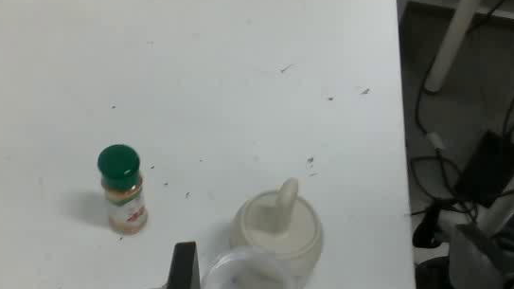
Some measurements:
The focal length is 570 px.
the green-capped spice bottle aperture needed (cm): 3.1
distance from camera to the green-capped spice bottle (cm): 49.1
